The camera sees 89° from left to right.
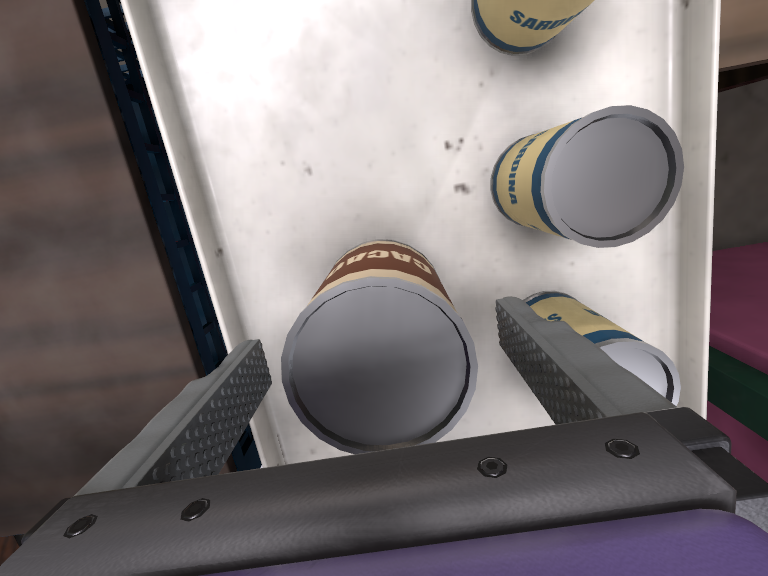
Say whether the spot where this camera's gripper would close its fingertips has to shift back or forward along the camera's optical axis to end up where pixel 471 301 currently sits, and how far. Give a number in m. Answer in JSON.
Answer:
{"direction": "forward", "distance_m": 0.079}

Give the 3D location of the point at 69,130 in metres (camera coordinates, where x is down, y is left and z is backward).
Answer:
(-0.094, 0.188, -0.231)

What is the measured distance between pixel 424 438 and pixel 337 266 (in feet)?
0.33

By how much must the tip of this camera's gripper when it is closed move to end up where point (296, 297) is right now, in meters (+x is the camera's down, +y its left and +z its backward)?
(-0.019, 0.058, -0.080)

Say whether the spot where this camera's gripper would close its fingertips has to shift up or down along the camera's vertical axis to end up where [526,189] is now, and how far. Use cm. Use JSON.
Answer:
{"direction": "up", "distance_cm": 7.2}

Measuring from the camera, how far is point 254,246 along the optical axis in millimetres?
256

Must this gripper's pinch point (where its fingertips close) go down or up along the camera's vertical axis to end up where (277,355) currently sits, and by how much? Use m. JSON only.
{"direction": "down", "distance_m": 0.022}

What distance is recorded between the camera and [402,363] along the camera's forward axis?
0.16 metres

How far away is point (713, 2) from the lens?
0.20 metres

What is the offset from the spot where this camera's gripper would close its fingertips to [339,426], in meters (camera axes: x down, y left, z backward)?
(0.034, 0.017, 0.017)

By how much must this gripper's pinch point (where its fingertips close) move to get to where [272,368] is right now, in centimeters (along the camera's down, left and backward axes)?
(3.2, 7.8, -9.4)

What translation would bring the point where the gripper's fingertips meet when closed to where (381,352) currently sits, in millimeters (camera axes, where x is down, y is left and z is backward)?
(0, -1, 26)

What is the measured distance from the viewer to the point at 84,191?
9.46 inches

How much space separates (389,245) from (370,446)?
0.11 m

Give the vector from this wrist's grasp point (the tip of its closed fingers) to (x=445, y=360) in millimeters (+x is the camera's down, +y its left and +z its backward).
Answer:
(4, -27, 25)

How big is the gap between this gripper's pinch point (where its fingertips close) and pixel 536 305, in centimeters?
11.7

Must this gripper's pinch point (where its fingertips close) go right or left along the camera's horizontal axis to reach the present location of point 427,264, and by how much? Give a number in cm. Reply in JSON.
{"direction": "right", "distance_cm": 2.7}

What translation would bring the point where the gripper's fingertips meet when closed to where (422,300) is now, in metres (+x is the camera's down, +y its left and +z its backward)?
(-0.021, -0.017, 0.032)

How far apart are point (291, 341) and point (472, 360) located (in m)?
0.07

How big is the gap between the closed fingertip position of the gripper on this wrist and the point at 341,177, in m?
0.12
